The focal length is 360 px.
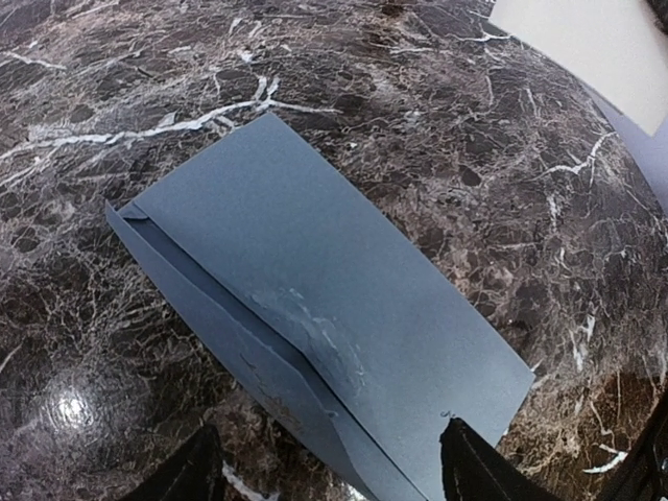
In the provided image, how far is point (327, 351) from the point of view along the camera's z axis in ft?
0.51

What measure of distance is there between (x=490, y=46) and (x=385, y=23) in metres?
0.12

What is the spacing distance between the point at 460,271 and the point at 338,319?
76 mm

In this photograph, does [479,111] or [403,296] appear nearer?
[403,296]

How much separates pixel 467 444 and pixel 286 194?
0.14 m

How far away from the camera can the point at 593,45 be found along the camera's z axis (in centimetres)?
9.2

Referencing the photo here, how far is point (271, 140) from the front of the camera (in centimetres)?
19.0

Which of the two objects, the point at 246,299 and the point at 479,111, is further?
the point at 479,111

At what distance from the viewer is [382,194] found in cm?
19.5

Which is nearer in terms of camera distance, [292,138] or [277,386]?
[277,386]

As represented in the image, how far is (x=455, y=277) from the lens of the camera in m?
0.19

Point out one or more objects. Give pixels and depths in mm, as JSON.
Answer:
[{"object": "envelope", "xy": [313, 313], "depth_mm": 160}, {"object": "marble table", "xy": [501, 167], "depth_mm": 227}]

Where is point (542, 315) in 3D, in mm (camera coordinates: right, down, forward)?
(133, 39, 190)

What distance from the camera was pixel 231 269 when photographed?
0.519 feet

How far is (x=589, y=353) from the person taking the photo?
0.19m

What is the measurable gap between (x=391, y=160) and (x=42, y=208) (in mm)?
200

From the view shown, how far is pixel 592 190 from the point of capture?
251 mm

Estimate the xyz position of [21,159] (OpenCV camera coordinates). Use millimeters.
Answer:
(-180, -55, 154)
